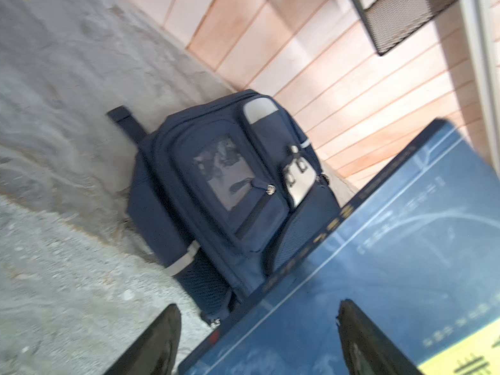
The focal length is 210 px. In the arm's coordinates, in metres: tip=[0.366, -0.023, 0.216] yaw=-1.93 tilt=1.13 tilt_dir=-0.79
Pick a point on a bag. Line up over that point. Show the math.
Bag: pixel (232, 198)
Going straight down, the gripper lands at: (245, 312)
Gap right in the image ≈ 0.067 m (measured parallel to the ground, though from here the point appears left of the landing spot)
Gap up in the image ≈ 0.119 m
Image right, in the arm's axes = (cos(yaw), sin(yaw)) = (cos(-1.93), sin(-1.93)) = (-0.352, -0.936)
Image up, in the arm's axes = (-sin(yaw), cos(yaw)) = (0.936, -0.352)
Move = gap right * image right + gap up * image up = 0.067 * (-0.352, -0.936) + 0.119 * (0.936, -0.352) = (0.088, -0.105) m
New position = tip + move = (0.366, -0.023) + (0.088, -0.105) = (0.454, -0.128) m
Length of the move = sqrt(0.088^2 + (-0.105)^2) = 0.137 m
Already lined up (within 0.02 m)? 0.137 >= 0.02, so no
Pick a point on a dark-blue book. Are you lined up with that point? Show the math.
Dark-blue book: pixel (434, 250)
Going straight down, the gripper lands at: (245, 312)
Gap right in the image ≈ 0.048 m
Gap up in the image ≈ 0.021 m
Image right, in the arm's axes = (cos(yaw), sin(yaw)) = (cos(-1.93), sin(-1.93)) = (-0.352, -0.936)
Image up, in the arm's axes = (-sin(yaw), cos(yaw)) = (0.936, -0.352)
Move = gap right * image right + gap up * image up = 0.048 * (-0.352, -0.936) + 0.021 * (0.936, -0.352) = (0.003, -0.052) m
New position = tip + move = (0.366, -0.023) + (0.003, -0.052) = (0.369, -0.075) m
Length of the move = sqrt(0.003^2 + (-0.052)^2) = 0.052 m
Lined up (within 0.02 m)? 0.052 >= 0.02, so no
